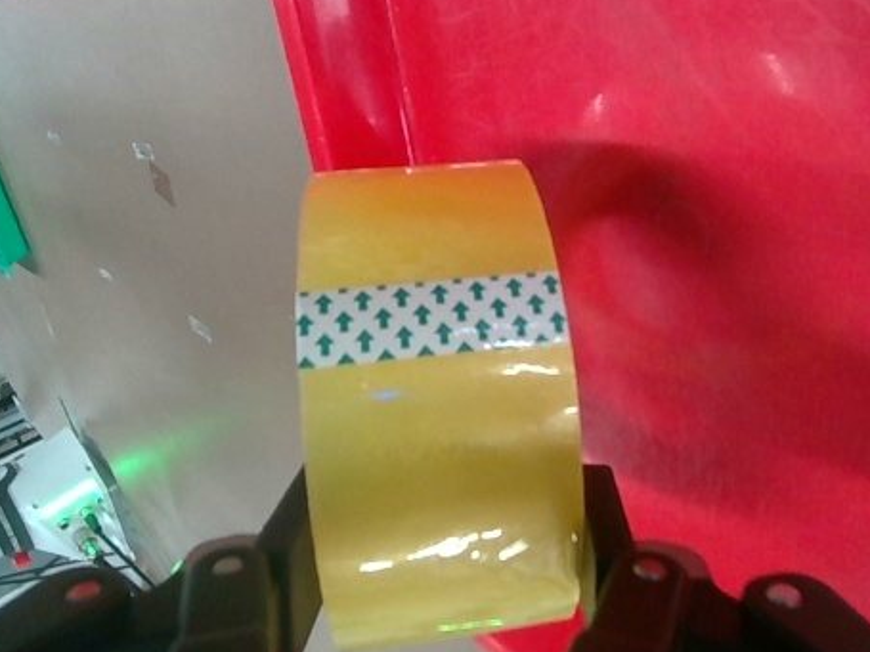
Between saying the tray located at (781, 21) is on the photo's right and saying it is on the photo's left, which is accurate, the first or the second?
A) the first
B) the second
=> A) the first
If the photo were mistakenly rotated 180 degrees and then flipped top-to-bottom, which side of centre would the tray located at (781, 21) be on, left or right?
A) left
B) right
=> A) left
